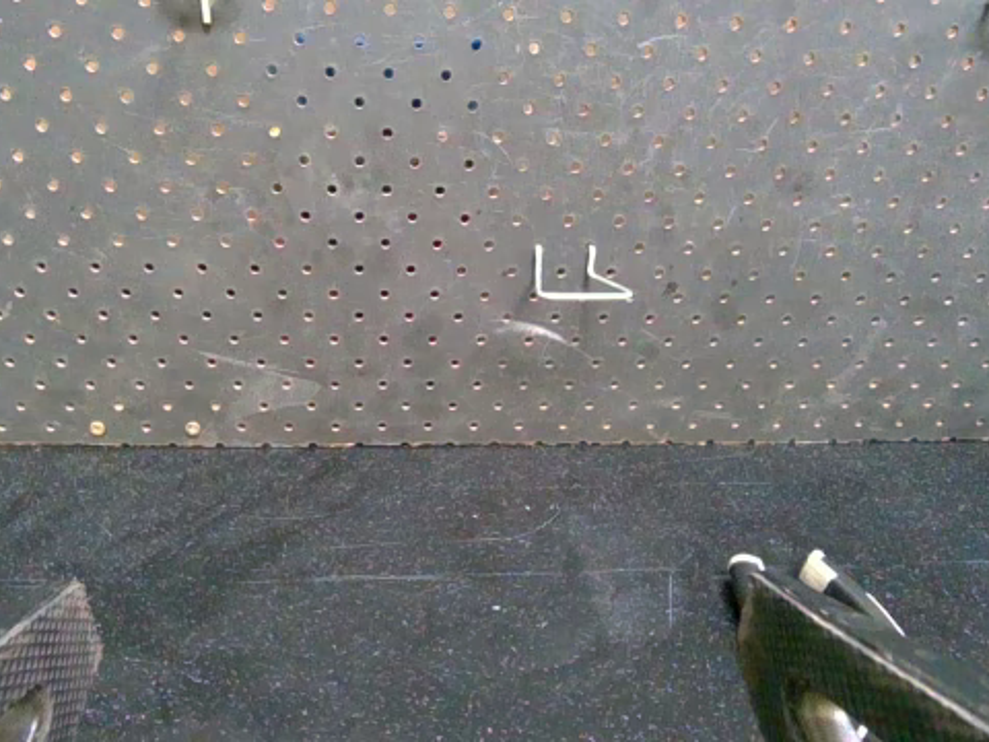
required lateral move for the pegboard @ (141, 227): Left
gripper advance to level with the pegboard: 10in
